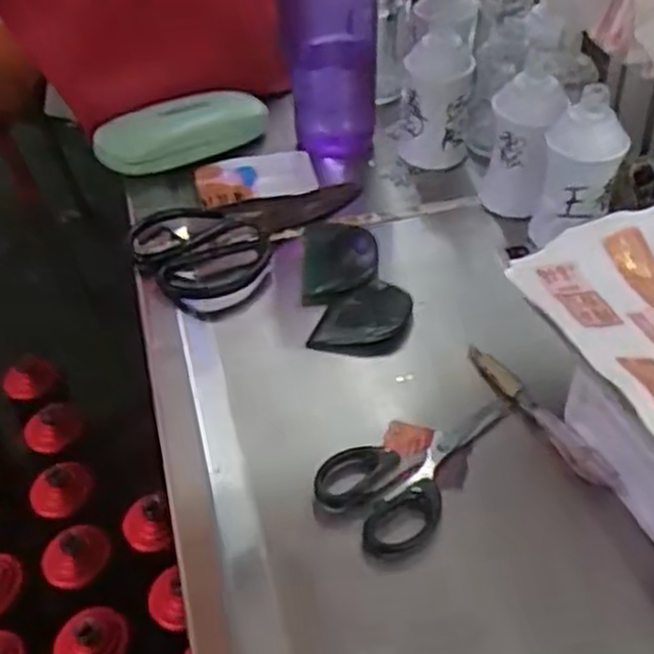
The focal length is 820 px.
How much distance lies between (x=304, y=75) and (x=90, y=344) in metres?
1.404

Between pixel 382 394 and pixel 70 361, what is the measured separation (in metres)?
1.612

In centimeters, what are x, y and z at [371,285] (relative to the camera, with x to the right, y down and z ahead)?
(3.2, -2.9, 57.8)

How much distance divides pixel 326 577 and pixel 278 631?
0.124 ft

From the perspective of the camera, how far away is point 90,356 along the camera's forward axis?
1.970m

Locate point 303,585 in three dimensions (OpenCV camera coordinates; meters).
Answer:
(-0.012, 0.131, 0.411)

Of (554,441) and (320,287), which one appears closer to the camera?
(554,441)

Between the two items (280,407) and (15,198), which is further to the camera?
(15,198)

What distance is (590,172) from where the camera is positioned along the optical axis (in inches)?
22.08

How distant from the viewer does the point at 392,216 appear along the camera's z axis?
64.9 cm

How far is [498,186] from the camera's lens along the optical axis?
0.627 m

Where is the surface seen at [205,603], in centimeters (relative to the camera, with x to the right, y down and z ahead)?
(-5.9, 13.5, 39.9)

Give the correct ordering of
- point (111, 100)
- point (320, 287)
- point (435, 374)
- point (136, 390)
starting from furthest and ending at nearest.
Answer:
point (136, 390) → point (111, 100) → point (320, 287) → point (435, 374)

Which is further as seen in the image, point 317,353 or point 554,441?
point 317,353

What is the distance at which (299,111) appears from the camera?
2.352 feet

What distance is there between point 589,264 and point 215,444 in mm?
251

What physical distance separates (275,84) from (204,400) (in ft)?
1.258

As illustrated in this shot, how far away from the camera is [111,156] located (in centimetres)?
66.0

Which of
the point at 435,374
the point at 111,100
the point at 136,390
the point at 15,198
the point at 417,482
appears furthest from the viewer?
the point at 136,390

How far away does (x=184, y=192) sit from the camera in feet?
2.196

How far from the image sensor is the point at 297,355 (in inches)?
20.87

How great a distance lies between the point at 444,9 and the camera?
72.2 centimetres

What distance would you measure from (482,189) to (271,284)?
18.6 cm
